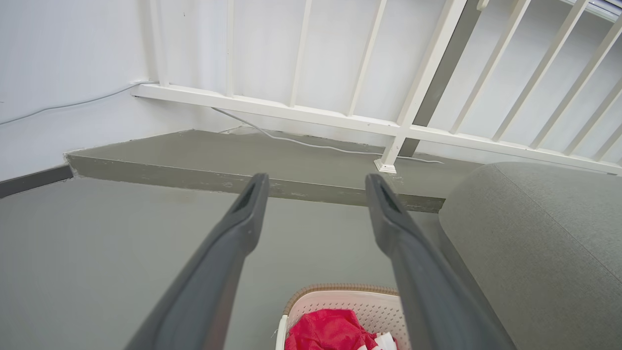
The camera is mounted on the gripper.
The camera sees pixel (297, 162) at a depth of 836 mm.
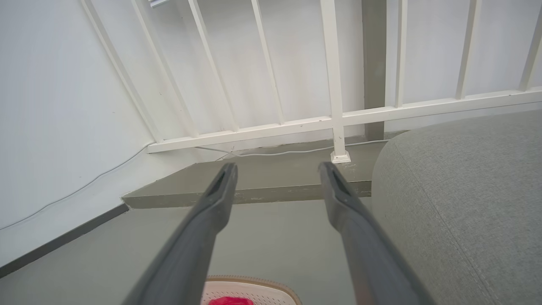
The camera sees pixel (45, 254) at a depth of 830 mm.
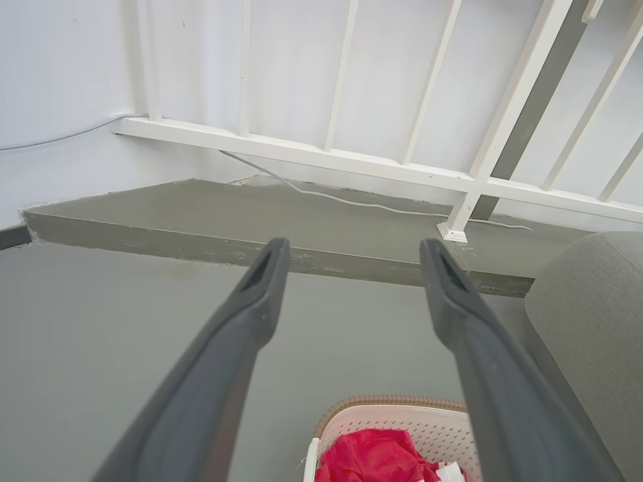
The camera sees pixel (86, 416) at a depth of 478 mm.
